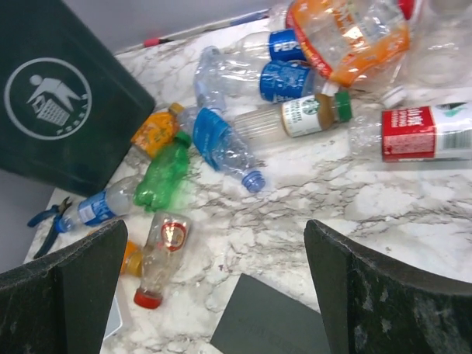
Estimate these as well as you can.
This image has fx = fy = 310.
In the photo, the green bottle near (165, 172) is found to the left of the gripper.
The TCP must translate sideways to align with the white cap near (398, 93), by 9.2 inches right.
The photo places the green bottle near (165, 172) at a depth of 20.1 inches.
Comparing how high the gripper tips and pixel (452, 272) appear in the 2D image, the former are higher.
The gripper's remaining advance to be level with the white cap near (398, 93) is 10.5 inches.
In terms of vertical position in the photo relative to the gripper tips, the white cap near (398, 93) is further up.
